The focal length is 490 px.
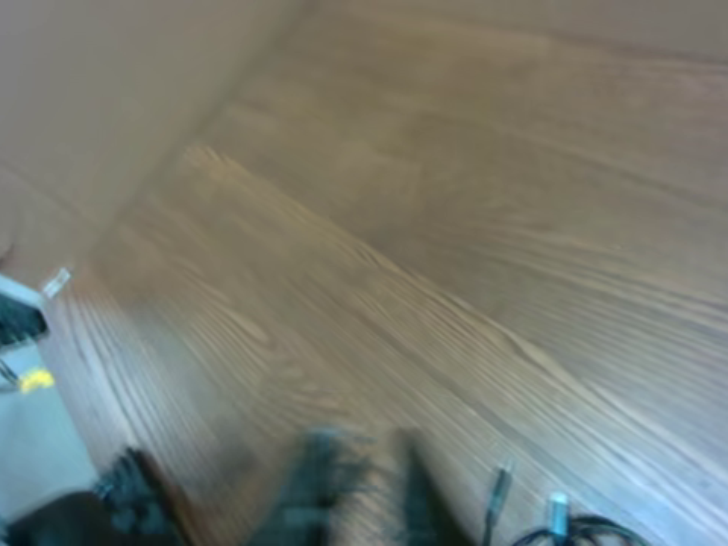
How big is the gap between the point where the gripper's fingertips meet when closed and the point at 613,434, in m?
0.379

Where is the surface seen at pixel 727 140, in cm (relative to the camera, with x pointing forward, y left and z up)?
(47.4, -36.0, 13.1)

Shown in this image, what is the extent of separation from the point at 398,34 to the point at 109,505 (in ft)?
2.505

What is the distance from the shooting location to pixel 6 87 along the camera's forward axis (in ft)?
2.283

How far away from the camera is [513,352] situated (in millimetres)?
466

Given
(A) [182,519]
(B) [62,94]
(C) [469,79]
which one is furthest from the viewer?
(B) [62,94]

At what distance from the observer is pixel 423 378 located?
1.614 ft

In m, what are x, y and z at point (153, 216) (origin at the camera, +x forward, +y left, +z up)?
(0.836, 0.354, 0.096)

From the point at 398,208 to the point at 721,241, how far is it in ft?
1.104

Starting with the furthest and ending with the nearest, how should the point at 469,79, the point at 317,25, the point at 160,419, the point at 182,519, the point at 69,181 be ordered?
the point at 317,25, the point at 69,181, the point at 469,79, the point at 160,419, the point at 182,519

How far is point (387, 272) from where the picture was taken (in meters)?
0.574

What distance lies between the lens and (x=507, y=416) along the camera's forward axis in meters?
0.440

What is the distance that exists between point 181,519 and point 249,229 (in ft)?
1.234

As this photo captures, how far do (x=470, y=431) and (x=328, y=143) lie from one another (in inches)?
18.29

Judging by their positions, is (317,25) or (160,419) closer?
(160,419)

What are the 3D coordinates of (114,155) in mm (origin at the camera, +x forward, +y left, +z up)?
(832, 419, 198)

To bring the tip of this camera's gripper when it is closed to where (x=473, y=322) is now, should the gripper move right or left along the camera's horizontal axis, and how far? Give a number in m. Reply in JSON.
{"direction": "right", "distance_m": 0.110}

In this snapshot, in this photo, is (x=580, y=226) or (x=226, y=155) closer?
(x=580, y=226)

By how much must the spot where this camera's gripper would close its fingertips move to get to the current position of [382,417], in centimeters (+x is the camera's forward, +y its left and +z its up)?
(39.6, -1.8, -11.0)

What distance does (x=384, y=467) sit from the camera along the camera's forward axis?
466 mm

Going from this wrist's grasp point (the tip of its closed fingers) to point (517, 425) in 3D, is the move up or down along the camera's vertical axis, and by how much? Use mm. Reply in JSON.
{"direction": "down", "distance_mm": 101}

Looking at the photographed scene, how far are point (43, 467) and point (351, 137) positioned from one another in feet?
6.331

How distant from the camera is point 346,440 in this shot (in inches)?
19.55

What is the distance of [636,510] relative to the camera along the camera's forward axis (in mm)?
369

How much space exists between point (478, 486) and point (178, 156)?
749 millimetres

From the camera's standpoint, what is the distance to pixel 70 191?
31.89 inches

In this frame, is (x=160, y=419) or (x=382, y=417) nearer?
(x=382, y=417)
